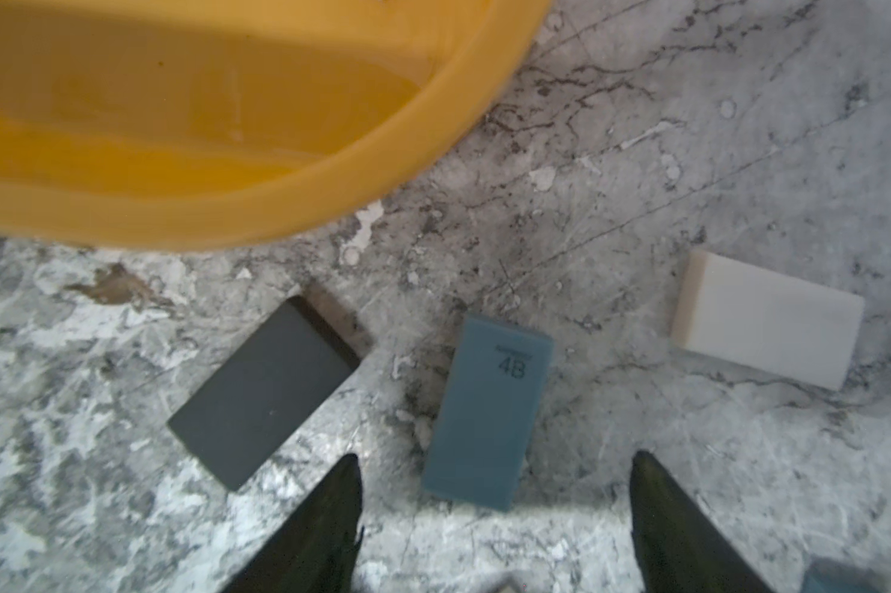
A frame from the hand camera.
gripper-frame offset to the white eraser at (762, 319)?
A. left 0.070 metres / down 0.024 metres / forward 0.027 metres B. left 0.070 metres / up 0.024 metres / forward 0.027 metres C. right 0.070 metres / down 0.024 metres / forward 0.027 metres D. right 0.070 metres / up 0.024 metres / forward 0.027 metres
D
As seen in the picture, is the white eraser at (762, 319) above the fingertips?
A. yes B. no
A
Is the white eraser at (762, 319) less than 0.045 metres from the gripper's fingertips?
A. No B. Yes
A
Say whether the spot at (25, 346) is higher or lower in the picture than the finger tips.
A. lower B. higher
B
